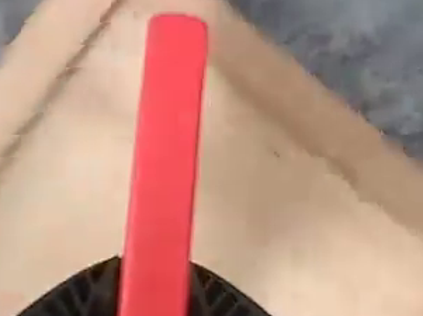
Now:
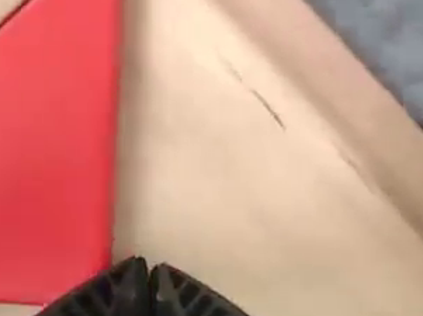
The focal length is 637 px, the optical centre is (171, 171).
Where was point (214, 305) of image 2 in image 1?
on the gripper
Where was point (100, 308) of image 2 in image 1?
on the gripper
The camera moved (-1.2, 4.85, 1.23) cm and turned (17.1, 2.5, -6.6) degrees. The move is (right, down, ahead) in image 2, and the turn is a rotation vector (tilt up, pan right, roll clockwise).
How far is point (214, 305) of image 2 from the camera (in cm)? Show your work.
In image 1: it moves with the camera, so can't triangulate
Depth by eye ~ 10.6 cm
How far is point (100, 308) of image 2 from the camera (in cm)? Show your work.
In image 1: it moves with the camera, so can't triangulate
Depth by eye ~ 10.8 cm
